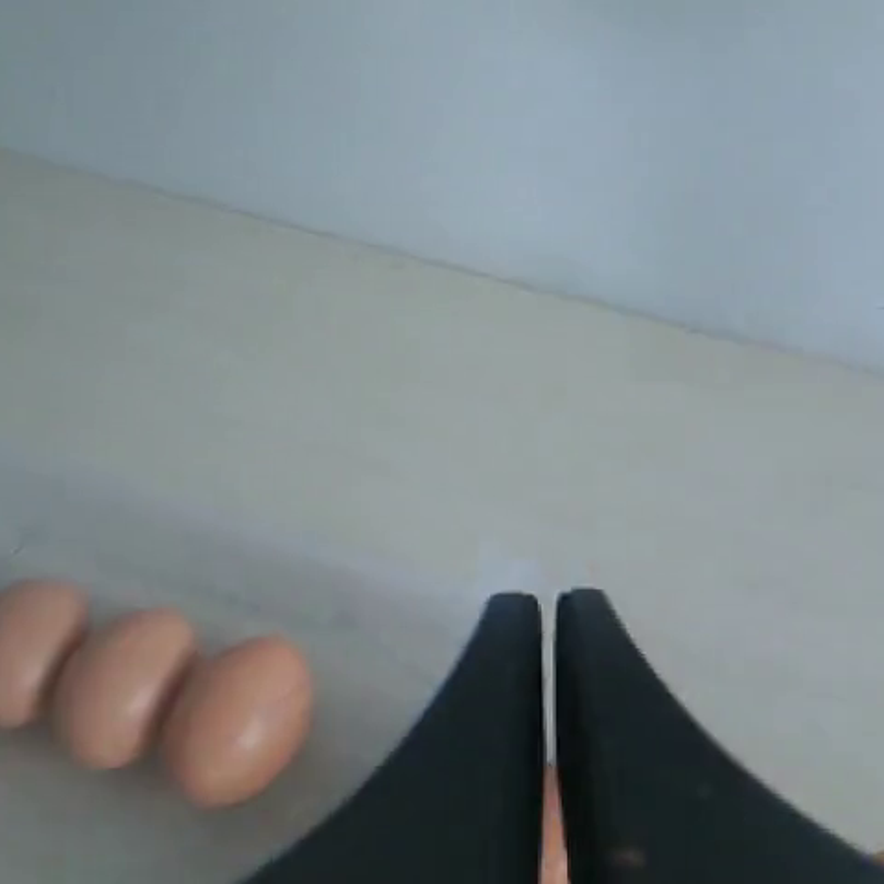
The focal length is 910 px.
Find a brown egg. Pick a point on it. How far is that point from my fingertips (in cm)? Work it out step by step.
Where the fingertips would meet: at (546, 661), depth ≈ 12.0 cm
Brown egg: at (236, 726), depth ≈ 28.9 cm
Ahead = object depth - fingertip depth = 28.9 - 12.0 = 16.9 cm
Right of the fingertips ≈ -9.6 cm
Down from the fingertips ≈ 6.7 cm
Straight-line distance = √(ahead² + right² + down²) = √(16.9² + (-9.6)² + 6.7²) = 20.6 cm
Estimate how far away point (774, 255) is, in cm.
45.5
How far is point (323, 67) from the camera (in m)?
0.475
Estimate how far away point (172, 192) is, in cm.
59.5
